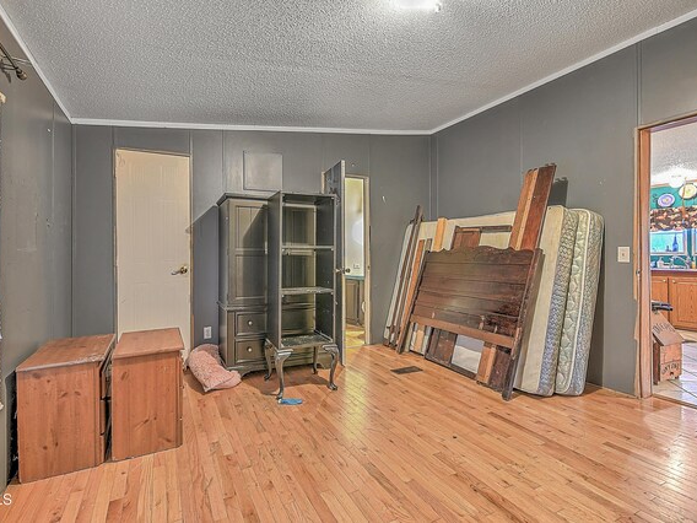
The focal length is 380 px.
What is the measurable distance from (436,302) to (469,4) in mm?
2677

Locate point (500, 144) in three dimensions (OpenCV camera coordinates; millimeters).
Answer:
(1632, -1264, 4131)

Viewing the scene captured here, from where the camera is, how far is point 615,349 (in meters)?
3.18

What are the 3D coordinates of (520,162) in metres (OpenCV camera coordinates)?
(1.76, -1.01, 3.92)

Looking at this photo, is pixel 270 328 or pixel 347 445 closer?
pixel 347 445

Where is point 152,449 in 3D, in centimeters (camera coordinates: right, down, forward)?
(-117, 112, 224)

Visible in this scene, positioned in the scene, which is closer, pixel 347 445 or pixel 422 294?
pixel 347 445

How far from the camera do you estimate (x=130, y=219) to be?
3.89 meters

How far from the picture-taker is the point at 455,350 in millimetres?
3841

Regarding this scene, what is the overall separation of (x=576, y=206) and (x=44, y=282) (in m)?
4.39

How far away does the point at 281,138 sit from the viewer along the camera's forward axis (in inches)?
176

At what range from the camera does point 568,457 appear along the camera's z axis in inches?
86.6

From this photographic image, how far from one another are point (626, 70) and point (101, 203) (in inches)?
191

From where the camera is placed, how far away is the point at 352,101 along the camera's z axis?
3802 mm

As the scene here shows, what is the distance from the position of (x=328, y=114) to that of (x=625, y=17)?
2.59m

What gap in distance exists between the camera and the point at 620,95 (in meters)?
3.09

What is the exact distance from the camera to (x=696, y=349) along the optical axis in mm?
4818

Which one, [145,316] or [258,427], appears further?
[145,316]

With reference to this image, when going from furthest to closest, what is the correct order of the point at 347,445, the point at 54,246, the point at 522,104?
the point at 522,104, the point at 54,246, the point at 347,445

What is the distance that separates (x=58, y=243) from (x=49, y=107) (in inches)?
43.5

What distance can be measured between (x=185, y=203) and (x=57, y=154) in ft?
3.89

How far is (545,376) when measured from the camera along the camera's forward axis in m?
3.09

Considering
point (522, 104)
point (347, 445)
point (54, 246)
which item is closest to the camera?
point (347, 445)
